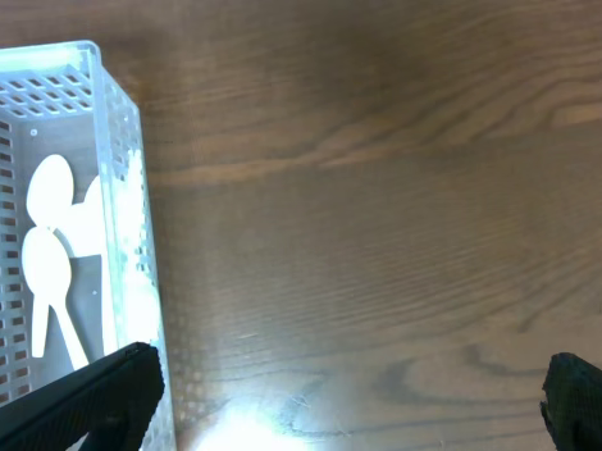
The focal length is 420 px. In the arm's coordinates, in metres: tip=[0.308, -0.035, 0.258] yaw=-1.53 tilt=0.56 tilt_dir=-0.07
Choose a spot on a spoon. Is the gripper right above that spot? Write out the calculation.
Spoon: pixel (48, 269)
Where the gripper would land: (330, 309)
Error right in the image ≈ -0.234 m
Error up in the image ≈ 0.033 m
Image right, in the arm's axes = (cos(yaw), sin(yaw)) = (cos(-1.53), sin(-1.53)) = (0.041, -0.999)
Image up, in the arm's axes = (-sin(yaw), cos(yaw)) = (0.999, 0.041)
Move = error right × image right + error up × image up = -0.234 × (0.041, -0.999) + 0.033 × (0.999, 0.041) = (0.023, 0.235) m
Goal = tip + move = (0.308, -0.035) + (0.023, 0.235) = (0.331, 0.200) m
Distance to move = √(0.023² + 0.235²) = 0.236 m
Lined up (within 0.02 m)? 0.236 ≥ 0.02, so no
